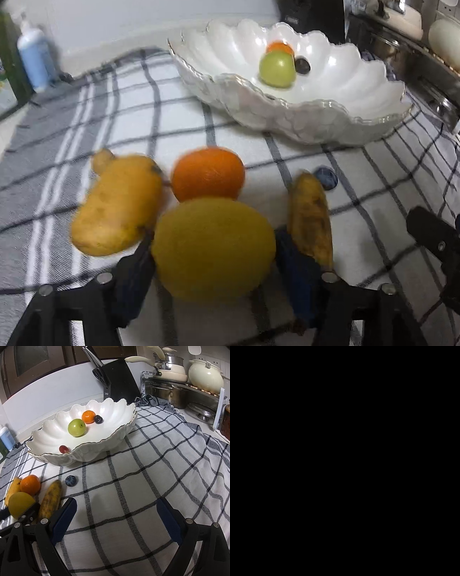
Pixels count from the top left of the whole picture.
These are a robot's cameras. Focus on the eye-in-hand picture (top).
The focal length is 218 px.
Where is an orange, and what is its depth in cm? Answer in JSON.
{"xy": [208, 173], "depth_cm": 12.6}
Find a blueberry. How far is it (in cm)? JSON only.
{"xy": [325, 177], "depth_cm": 15.4}
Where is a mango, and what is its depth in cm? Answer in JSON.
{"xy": [120, 205], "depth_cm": 11.4}
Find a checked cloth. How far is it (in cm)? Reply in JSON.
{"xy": [184, 109], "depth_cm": 23.0}
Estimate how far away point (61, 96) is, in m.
0.273
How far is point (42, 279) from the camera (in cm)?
10.9
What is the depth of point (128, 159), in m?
0.136
